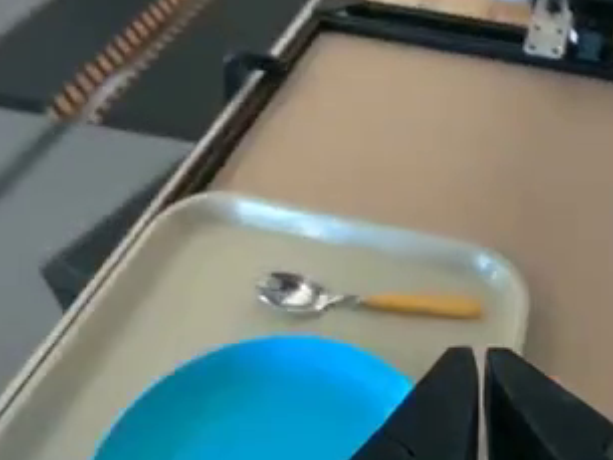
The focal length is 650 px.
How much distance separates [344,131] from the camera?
75.5cm

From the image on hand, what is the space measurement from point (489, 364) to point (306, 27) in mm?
861

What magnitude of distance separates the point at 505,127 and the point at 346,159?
0.635ft

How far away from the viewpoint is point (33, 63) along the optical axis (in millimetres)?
2594

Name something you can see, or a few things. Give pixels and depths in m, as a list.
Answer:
- spoon [356, 300]: 0.574 m

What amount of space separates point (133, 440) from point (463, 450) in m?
0.452

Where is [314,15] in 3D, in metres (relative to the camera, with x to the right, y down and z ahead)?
(0.015, -0.296, 0.922)

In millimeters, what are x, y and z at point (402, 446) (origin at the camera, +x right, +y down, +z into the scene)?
(10, 23, 68)

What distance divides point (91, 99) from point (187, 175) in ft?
6.091

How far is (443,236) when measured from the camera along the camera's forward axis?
60.2 cm

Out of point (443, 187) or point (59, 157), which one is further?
point (59, 157)

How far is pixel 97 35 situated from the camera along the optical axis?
106.63 inches

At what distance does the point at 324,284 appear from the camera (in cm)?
59.7

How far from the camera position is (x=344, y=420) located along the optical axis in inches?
19.14

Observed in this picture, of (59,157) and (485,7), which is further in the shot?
(59,157)

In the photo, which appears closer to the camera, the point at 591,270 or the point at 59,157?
the point at 591,270

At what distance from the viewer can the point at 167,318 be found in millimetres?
585

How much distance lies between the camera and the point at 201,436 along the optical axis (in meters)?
0.492
